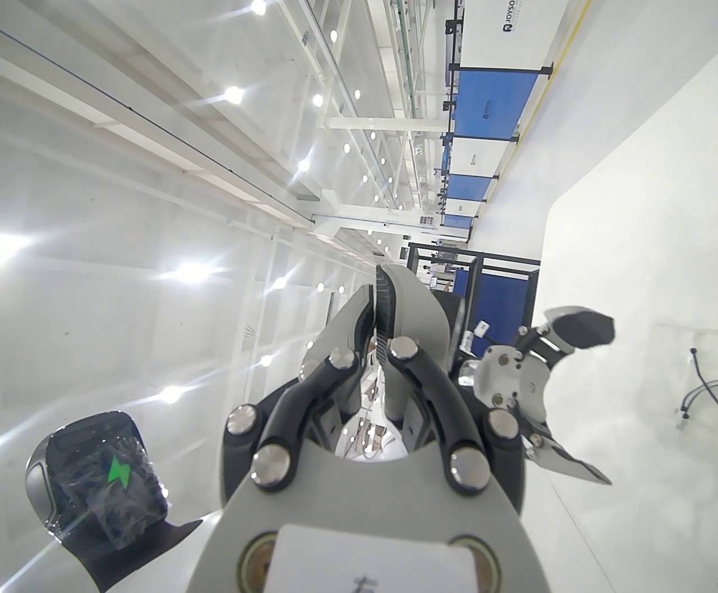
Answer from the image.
- I'd like to know which is nearer the camera: the surface at (522, 72) or the surface at (498, 563).
- The surface at (498, 563), it seems.
- Range to the surface at (661, 329)?
- The surface at (661, 329) sits about 283 millimeters away.
- How far is the surface at (618, 302) away from the surface at (396, 312)?
- About 435 millimeters apart.
